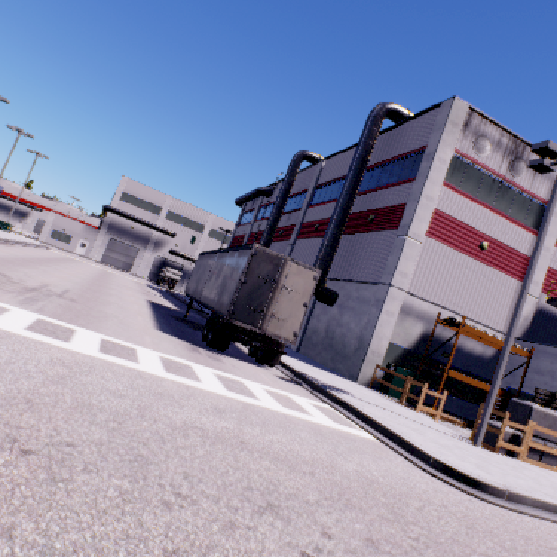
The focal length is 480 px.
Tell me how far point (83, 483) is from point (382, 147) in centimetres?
2833

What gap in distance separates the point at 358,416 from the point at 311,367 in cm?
870

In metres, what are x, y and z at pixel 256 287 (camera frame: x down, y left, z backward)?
(0.29, 0.72, -16.31)

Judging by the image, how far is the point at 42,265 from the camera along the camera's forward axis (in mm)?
27768

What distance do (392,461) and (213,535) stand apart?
6.33 metres

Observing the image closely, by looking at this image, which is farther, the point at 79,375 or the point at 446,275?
the point at 446,275

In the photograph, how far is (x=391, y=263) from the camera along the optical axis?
23040mm

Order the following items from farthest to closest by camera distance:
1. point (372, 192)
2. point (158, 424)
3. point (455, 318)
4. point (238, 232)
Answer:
point (238, 232)
point (372, 192)
point (455, 318)
point (158, 424)

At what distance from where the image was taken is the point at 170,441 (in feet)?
19.5

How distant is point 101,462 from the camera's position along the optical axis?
15.3 feet

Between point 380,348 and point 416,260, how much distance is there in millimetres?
4656

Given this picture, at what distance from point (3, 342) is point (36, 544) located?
216 inches

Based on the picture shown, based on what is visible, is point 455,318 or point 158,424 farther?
point 455,318

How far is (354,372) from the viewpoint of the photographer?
22596 millimetres

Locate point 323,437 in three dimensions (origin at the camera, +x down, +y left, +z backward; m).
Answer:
(3.10, -0.89, -9.34)

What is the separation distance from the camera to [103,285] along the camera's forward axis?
29.1m

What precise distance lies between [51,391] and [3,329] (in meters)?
3.21

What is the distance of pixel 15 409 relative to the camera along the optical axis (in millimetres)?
5216

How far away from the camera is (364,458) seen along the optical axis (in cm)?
887

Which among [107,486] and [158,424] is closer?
[107,486]

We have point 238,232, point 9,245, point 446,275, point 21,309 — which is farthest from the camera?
point 238,232

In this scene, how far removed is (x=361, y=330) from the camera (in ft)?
77.9

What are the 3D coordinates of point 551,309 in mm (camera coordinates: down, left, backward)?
(1719, -15260, -26055)
